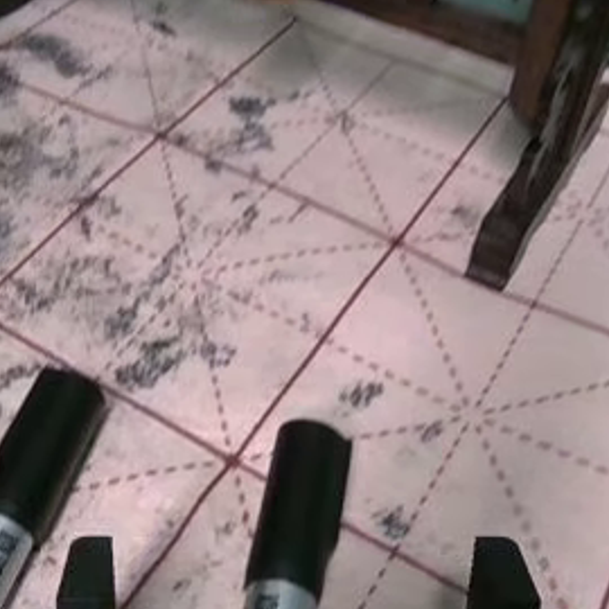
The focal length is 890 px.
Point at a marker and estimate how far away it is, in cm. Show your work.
Location: (298, 519)
Endpoints: (246, 579), (319, 596)
Size in the image = sqrt((319 - 246)^2 + (596 - 579)^2) = 75 px
Real size ≈ 1.7 cm
Distance from the camera = focal length * real size / size in the image = 890 * 1.7 / 75 = 20.2 cm
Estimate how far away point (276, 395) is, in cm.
26.1
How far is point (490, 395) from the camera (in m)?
0.26
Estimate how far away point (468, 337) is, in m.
0.28
